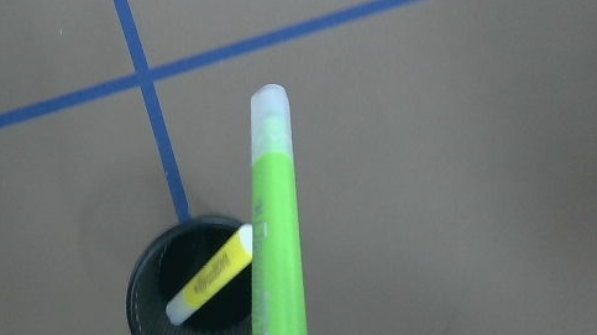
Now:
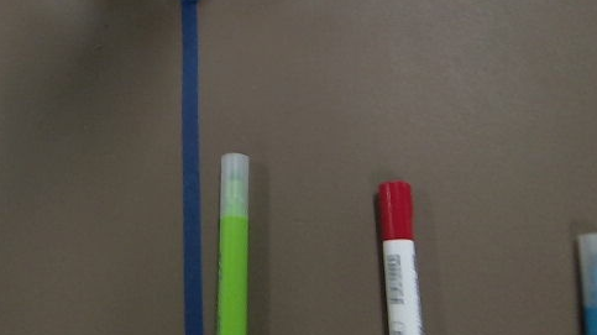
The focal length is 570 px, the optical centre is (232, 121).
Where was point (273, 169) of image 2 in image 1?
out of view
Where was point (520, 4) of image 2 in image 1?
out of view
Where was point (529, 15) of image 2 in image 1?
out of view
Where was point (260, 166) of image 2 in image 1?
out of view
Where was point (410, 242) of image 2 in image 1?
out of view
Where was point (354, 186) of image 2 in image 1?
out of view
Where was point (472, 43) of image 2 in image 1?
out of view
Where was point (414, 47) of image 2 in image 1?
out of view
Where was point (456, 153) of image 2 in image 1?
out of view
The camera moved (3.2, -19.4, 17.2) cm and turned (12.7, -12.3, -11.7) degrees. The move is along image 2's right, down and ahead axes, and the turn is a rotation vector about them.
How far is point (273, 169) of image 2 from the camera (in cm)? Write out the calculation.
In image 1: out of view, so can't triangulate
Estimated depth ≈ 32.6 cm
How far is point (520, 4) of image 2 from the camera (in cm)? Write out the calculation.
In image 1: out of view, so can't triangulate
Estimated depth ≈ 33.4 cm
